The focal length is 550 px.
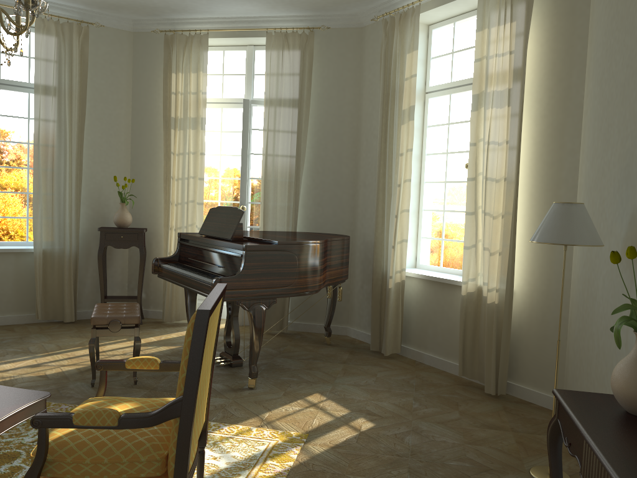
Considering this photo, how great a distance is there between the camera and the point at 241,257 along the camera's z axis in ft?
14.2

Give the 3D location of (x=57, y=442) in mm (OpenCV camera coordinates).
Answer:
(-967, 755, 2043)

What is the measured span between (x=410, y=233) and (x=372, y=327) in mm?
1060

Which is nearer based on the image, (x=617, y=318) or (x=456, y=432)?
(x=617, y=318)

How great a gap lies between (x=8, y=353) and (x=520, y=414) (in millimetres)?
4460

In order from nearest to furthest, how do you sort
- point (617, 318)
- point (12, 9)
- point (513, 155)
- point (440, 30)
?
point (617, 318), point (513, 155), point (440, 30), point (12, 9)

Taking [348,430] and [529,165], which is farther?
[529,165]

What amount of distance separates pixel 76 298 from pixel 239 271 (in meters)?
3.15

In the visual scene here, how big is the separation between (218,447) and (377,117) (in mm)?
3886

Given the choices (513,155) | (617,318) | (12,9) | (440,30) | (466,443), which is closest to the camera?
(617,318)

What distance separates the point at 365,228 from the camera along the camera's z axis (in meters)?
6.12

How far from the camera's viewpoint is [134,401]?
7.99 feet

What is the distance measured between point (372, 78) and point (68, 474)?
502 cm

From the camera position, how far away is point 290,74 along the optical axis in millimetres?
6214

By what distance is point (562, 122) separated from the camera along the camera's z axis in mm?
4161

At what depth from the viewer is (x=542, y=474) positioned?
3.13 m

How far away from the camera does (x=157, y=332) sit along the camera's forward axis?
6143 mm

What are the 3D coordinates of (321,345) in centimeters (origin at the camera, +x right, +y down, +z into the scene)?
(4, 113, 588)

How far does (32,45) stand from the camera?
6.40m

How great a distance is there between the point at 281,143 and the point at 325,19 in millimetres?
1465

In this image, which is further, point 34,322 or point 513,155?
point 34,322

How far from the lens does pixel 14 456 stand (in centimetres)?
308

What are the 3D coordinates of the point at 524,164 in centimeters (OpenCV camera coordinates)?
(166, -60, 443)
